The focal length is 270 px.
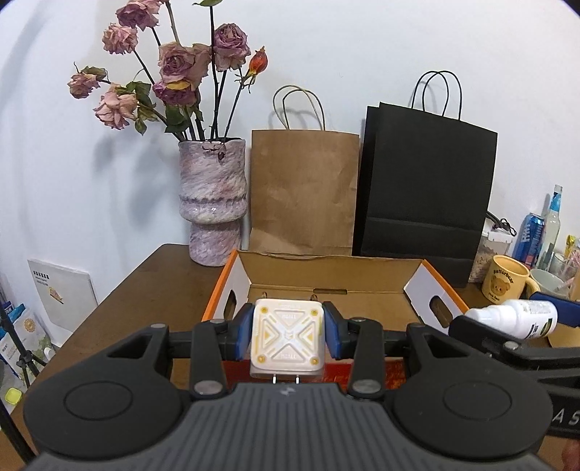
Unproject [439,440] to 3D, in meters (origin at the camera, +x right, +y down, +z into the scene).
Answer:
(0.030, 0.040, 0.037)

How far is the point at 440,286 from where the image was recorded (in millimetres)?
380

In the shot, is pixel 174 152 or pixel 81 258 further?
pixel 81 258

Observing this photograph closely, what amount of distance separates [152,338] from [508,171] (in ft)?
2.546

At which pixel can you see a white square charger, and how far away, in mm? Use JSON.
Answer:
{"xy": [287, 338], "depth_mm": 127}

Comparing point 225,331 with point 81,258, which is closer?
point 225,331

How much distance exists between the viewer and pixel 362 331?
0.097m

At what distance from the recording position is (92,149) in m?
0.567

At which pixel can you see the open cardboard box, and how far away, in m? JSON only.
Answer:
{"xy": [337, 281], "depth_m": 0.466}

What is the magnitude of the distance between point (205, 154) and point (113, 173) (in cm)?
35.9

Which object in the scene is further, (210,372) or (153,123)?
(153,123)

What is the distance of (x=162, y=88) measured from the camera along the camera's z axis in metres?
0.313

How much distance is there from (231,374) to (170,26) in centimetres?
69.5

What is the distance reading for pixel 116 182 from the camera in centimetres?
60.1

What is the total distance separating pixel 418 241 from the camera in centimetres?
47.7

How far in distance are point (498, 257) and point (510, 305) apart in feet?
1.545

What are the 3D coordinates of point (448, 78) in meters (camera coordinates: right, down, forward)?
(0.358, -0.366, 0.445)

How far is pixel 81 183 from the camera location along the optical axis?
607 millimetres

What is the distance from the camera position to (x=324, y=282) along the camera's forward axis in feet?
1.533
